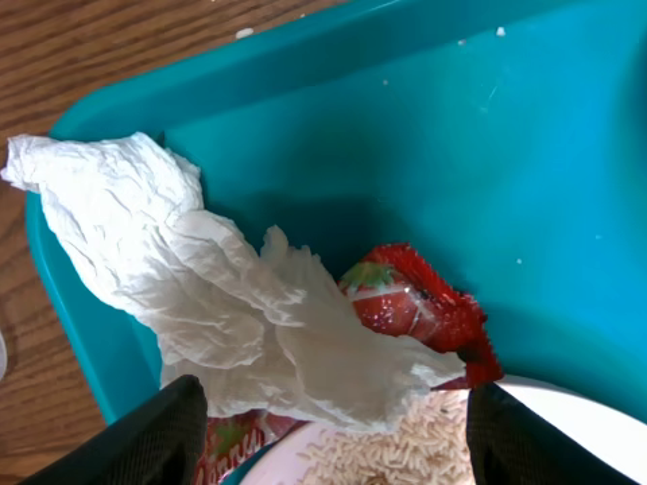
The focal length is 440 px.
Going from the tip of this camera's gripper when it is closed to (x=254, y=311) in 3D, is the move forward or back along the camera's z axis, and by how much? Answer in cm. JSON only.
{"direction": "forward", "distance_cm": 3.0}

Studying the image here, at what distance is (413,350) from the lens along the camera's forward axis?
11.4 cm

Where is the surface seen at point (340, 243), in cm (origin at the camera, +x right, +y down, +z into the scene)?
(0.6, 0.0, 14.7)

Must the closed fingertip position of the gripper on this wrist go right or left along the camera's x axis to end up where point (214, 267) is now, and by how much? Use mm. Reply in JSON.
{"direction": "left", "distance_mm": 34}

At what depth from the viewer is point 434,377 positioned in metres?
0.11

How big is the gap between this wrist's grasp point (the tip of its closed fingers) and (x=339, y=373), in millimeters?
14

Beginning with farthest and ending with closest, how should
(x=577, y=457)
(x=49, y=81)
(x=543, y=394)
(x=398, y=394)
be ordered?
(x=49, y=81)
(x=543, y=394)
(x=398, y=394)
(x=577, y=457)

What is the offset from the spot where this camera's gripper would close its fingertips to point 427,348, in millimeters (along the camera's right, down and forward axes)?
(26, -5, 24)

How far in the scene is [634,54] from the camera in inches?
4.74

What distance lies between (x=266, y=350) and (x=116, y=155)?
0.07 m

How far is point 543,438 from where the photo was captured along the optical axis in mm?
66

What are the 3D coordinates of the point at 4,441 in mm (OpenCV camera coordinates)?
(-141, 88, 197)

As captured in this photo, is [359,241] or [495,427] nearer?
[495,427]

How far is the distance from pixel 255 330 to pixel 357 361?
0.03 m

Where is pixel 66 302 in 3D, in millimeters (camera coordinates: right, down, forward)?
(-88, 21, 152)

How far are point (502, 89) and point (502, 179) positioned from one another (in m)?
0.03

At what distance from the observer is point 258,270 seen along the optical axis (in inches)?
4.92

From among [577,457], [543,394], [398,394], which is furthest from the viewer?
[543,394]

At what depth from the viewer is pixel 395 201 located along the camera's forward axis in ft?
0.46

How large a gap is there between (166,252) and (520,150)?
0.366 ft

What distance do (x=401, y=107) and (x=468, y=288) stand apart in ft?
0.21

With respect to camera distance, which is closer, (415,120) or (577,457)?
(577,457)

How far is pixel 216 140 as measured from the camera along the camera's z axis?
0.14 m

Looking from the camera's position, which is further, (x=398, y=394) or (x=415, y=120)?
(x=415, y=120)

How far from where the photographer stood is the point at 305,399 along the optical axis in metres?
0.11

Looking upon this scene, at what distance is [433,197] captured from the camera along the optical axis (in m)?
0.14

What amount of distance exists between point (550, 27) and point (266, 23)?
3.30 inches
